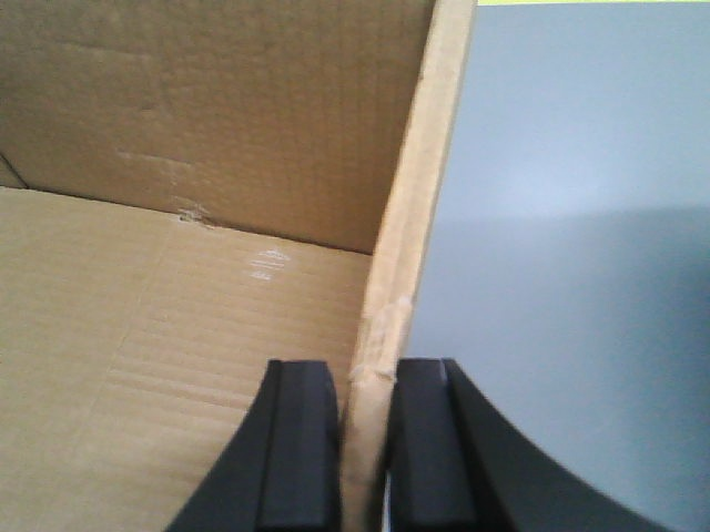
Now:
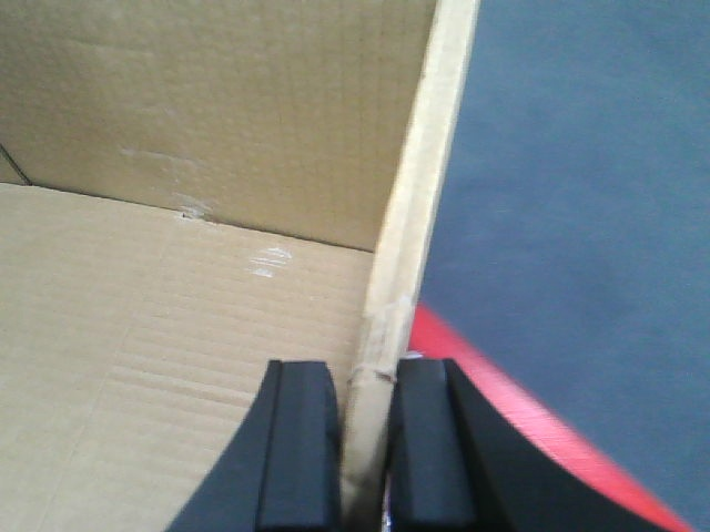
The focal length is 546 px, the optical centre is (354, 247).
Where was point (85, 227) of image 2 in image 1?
[85, 231]
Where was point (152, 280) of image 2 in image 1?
[151, 284]
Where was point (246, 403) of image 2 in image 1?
[245, 406]
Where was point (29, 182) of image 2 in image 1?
[26, 185]
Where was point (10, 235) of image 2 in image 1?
[10, 239]
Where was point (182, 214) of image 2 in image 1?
[180, 217]
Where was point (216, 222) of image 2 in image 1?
[214, 225]
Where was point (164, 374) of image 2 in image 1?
[164, 376]
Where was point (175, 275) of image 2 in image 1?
[174, 278]
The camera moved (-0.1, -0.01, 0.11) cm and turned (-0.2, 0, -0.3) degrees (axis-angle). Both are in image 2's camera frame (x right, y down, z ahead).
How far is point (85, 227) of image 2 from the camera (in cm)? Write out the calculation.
Match in image 1: (85, 231)
Lens distortion: small
Without the rotation = (85, 231) rotated by (0.2, 0, 0.3) degrees = (85, 228)
Shift in y = 228 − 227 = 1 px, too small to triangulate
Estimated depth ≈ 35.2 cm
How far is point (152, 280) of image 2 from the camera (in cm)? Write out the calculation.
Match in image 1: (151, 284)
Lens distortion: small
Without the rotation = (151, 284) rotated by (0.2, 0, 0.3) degrees = (151, 281)
Shift in x = 151 − 152 = -1 px, too small to triangulate
Estimated depth ≈ 33.2 cm
